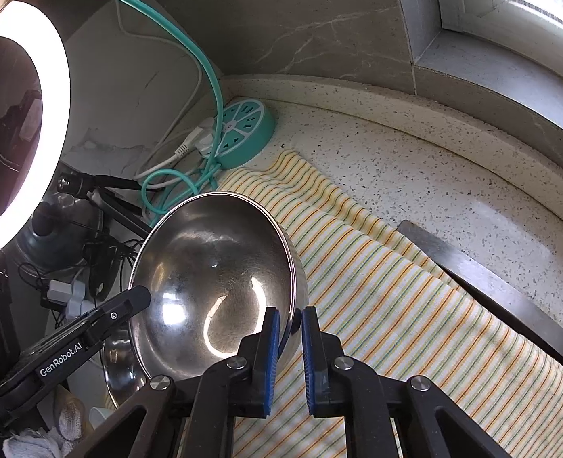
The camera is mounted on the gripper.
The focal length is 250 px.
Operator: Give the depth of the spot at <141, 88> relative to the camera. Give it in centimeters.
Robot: 31.1
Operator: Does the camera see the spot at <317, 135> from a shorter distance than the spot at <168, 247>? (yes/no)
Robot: no
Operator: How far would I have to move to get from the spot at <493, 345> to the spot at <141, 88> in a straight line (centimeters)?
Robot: 52.1
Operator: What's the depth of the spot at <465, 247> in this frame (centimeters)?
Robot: 16.8
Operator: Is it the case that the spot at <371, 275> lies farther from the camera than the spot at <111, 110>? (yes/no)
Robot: no
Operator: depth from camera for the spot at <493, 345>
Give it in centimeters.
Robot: 10.6
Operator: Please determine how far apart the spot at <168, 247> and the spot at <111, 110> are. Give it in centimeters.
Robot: 29.9
